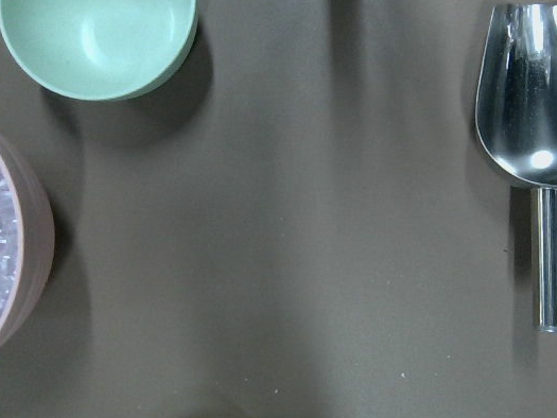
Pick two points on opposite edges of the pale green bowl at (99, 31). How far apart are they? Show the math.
Real size ≈ 12.9 cm
Edges: (1, 31), (194, 31)
Size in pixels = 194 − 1 = 193 px
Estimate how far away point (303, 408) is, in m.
0.372
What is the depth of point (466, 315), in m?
0.369
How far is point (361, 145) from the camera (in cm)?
37.2
